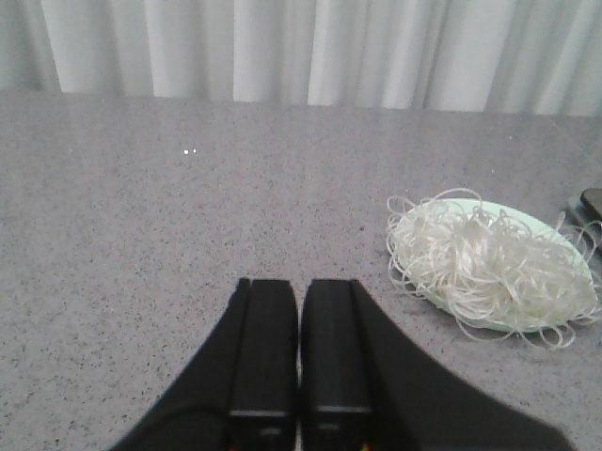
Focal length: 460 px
What is the depth value of point (376, 364) in cm?
Approximately 8.0 centimetres.
How far is point (77, 245) to point (47, 200) in cm?
Approximately 9.7 centimetres.
Of point (77, 245) and point (577, 409), which one is farther from the camera?
Point (77, 245).
How far is point (575, 70) to point (376, 364) in cm?
Approximately 85.4 centimetres.
Along the viewing direction, how far away is point (47, 200) in cm?
Approximately 52.5 centimetres.
